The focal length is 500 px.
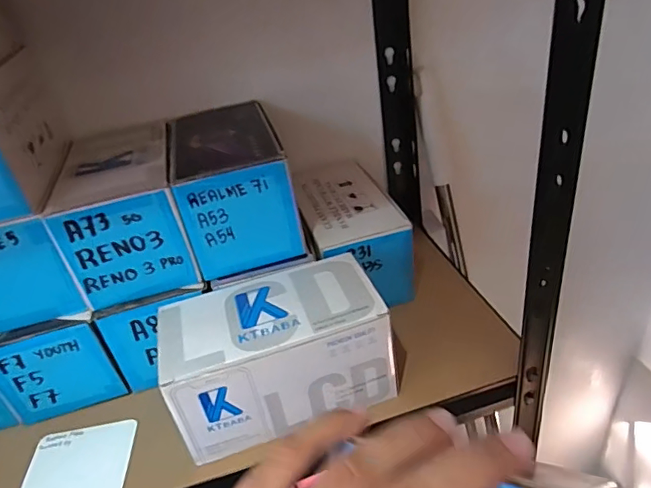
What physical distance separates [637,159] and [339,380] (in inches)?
29.48

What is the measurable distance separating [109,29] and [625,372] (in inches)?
44.24

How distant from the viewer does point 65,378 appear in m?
0.453

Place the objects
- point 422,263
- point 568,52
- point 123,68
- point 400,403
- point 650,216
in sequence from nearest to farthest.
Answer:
point 568,52 < point 400,403 < point 123,68 < point 422,263 < point 650,216

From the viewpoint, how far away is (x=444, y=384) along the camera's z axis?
1.424 feet

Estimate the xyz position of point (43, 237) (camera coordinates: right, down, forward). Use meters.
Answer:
(-0.221, -0.005, 0.401)

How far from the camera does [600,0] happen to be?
0.898 ft

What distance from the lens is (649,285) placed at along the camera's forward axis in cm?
90.6

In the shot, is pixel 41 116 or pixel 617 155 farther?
pixel 617 155

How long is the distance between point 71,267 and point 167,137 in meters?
0.161

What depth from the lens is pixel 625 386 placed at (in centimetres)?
106.8

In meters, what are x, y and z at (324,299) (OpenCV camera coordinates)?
(-0.001, 0.045, 0.403)

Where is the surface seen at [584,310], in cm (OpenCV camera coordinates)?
(53.5, 13.8, 101.8)

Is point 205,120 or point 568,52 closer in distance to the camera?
point 568,52

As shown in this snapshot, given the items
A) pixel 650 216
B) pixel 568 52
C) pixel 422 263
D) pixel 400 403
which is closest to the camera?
pixel 568 52

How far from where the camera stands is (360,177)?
58.0 centimetres

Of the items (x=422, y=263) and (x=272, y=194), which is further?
(x=422, y=263)

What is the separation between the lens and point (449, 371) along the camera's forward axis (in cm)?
44.5

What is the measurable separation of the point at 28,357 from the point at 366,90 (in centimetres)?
43.7

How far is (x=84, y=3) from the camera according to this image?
47.2 centimetres

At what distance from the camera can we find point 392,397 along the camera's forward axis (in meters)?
0.426

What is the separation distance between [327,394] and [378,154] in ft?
1.084

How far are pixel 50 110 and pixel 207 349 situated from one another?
28.1 centimetres
